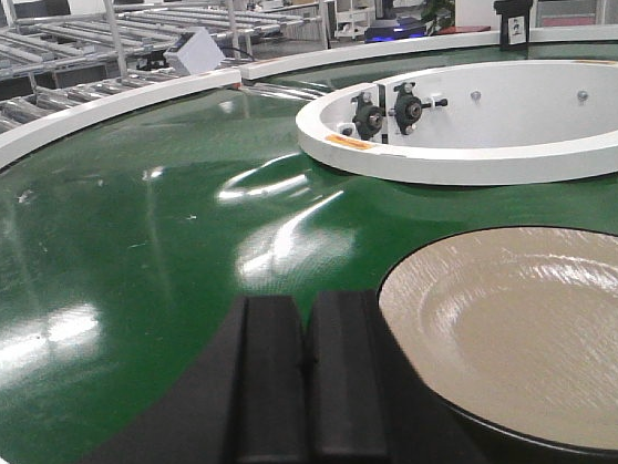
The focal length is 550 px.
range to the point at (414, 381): 9 cm
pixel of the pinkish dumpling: no pinkish dumpling visible
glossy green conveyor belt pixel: (125, 287)
